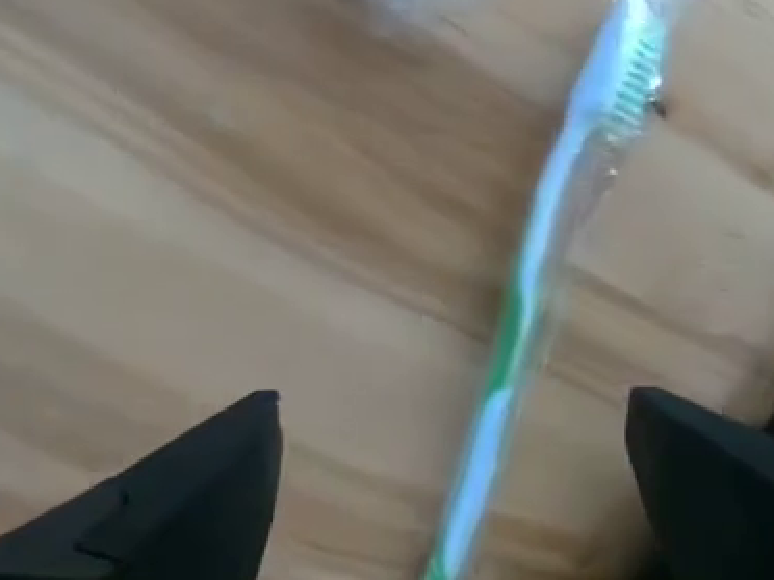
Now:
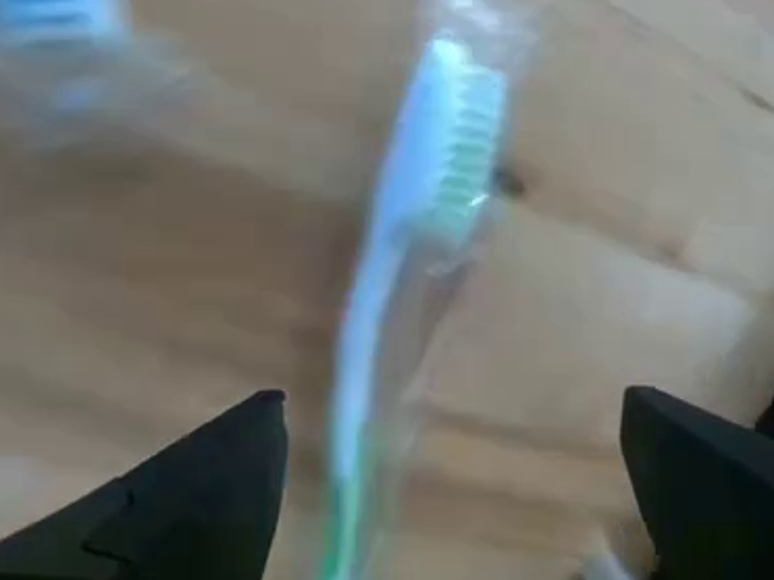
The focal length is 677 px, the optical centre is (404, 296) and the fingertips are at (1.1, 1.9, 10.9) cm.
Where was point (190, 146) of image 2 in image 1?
[464, 45]
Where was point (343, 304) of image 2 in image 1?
[538, 176]
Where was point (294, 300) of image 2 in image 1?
[505, 168]
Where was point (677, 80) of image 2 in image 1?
out of view
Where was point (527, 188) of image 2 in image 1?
[669, 110]
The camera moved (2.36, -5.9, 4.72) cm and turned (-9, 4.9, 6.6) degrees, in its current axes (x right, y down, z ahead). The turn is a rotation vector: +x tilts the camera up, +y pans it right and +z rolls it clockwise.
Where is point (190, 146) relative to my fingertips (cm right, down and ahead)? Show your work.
Same point in image 1: (464, 45)
Lens distortion: small
Without the rotation = (464, 45) rotated by (9, -4.9, -6.6) degrees = (370, -86)
Disparity in y = -86 − 146 = -232 px
Pixels from centre = -86 − 296 = -382 px
Depth = (focal length × move down − pixels from centre × move ahead) ÷ disparity = (677 × (-5.9) − (-382) × 4.72) ÷ (-232) = (-3994.3 − (-1803.04)) ÷ (-232) = -2191.26 ÷ (-232) = 9.4 cm
Right of the camera = (x − centre x) × depth ÷ focal length = (190 − 404) × 9.4 ÷ 677 = -3.0 cm
Down from the camera = (y − centre y) × depth ÷ focal length = (146 − 296) × 9.4 ÷ 677 = -2.1 cm
From the fingertips = (right, down, depth) − fingertips = (-3.0, -2.1, 9.4) − (1.1, 1.9, 10.9) = (-4.1, -4.0, -1.5) cm
Between the fingers? no
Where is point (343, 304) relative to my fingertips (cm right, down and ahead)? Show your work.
Same point in image 1: (538, 176)
Lens distortion: small
Without the rotation = (538, 176) rotated by (9, -4.9, -6.6) degrees = (462, 53)
Disparity in y = 53 − 304 = -251 px
Pixels from centre = 53 − 296 = -243 px
Depth = (focal length × move down − pixels from centre × move ahead) ÷ disparity = (677 × (-5.9) − (-243) × 4.72) ÷ (-251) = (-3994.3 − (-1146.96)) ÷ (-251) = -2847.34 ÷ (-251) = 11.3 cm
Right of the camera = (x − centre x) × depth ÷ focal length = (343 − 404) × 11.3 ÷ 677 = -1.0 cm
Down from the camera = (y − centre y) × depth ÷ focal length = (304 − 296) × 11.3 ÷ 677 = 0.1 cm
From the fingertips = (right, down, depth) − fingertips = (-1.0, 0.1, 11.3) − (1.1, 1.9, 10.9) = (-2.1, -1.8, 0.4) cm
Between the fingers? maybe
